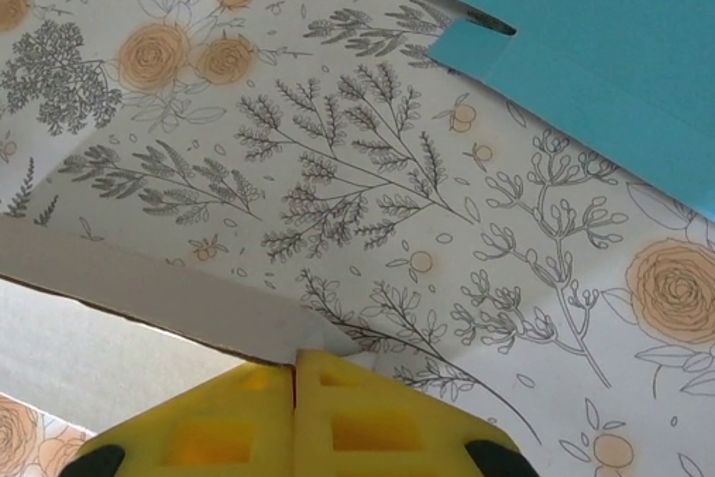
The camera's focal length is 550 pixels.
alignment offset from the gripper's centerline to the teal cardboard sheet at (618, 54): right by 13.6 centimetres, then up by 2.1 centimetres
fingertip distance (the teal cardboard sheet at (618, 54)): 20.5 centimetres
